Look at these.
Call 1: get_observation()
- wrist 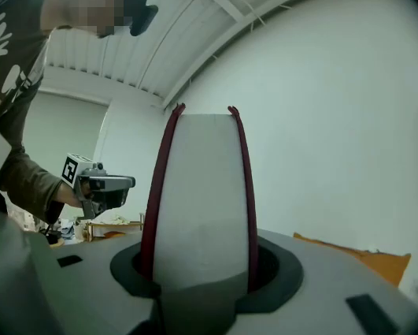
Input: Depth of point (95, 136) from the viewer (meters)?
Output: 1.43 m
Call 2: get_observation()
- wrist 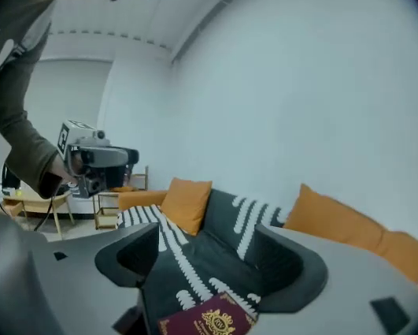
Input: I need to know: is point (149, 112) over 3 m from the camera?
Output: nope
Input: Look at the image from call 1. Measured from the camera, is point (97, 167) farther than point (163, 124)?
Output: nope
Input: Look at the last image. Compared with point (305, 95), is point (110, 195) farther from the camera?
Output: yep
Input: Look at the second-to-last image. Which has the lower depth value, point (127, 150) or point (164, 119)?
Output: point (127, 150)
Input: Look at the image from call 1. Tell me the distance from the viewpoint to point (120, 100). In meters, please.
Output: 1.58 m
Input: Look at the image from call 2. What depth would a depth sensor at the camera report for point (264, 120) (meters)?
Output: 0.61 m
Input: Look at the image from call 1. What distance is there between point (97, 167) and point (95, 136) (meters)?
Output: 1.99 m
